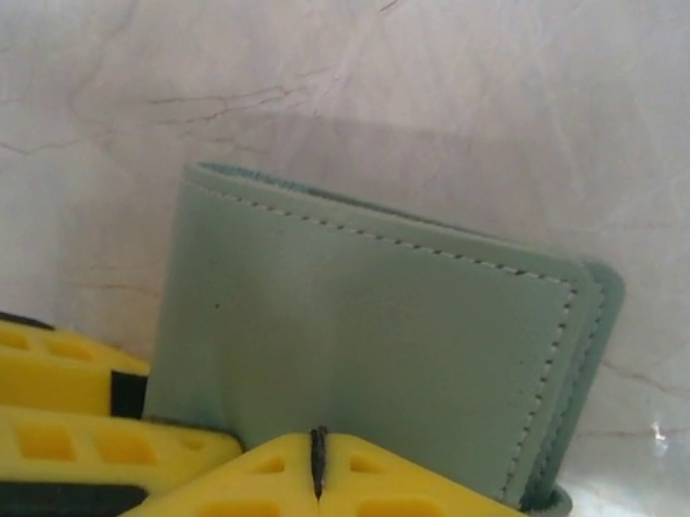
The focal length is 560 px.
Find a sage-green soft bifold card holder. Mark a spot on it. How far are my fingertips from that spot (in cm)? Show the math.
Where the fingertips would meet: pixel (317, 468), depth ≈ 9.3 cm
Sage-green soft bifold card holder: pixel (445, 343), depth ≈ 8.6 cm
Forward = object depth − fingertip depth = 8.6 − 9.3 = -0.7 cm
Right of the fingertips ≈ 1.9 cm
Down from the fingertips ≈ -2.2 cm
Total distance = √(forward² + right² + down²) = √((-0.7)² + 1.9² + (-2.2)²) = 3.0 cm
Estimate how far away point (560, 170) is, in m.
0.095
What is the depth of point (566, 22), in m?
0.090
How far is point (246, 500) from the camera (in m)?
0.070
